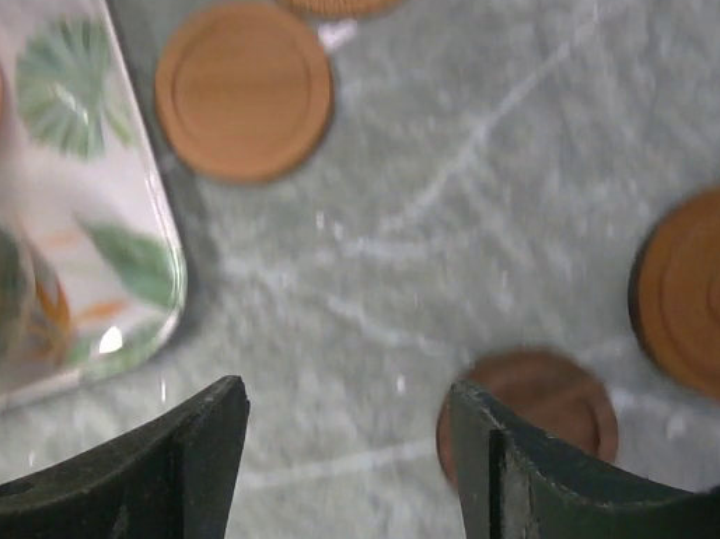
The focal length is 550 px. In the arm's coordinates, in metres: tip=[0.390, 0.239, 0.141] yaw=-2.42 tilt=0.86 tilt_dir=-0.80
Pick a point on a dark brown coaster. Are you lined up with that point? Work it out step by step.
Dark brown coaster: at (716, 287)
Spot straight below the gripper: (374, 349)
Offset right in the image ≈ 0.167 m
Offset up in the image ≈ 0.033 m
Image right, in the arm's axes = (cos(yaw), sin(yaw)) = (cos(-2.42), sin(-2.42)) = (-0.751, -0.661)
Image up, in the arm's axes = (-sin(yaw), cos(yaw)) = (0.661, -0.751)
Move = offset right * image right + offset up * image up = 0.167 * (-0.751, -0.661) + 0.033 * (0.661, -0.751) = (-0.104, -0.135) m
New position = tip + move = (0.390, 0.239) + (-0.104, -0.135) = (0.286, 0.104) m
Length of the move = sqrt((-0.104)^2 + (-0.135)^2) = 0.170 m
Lined up (within 0.02 m)? 0.170 >= 0.02, so no
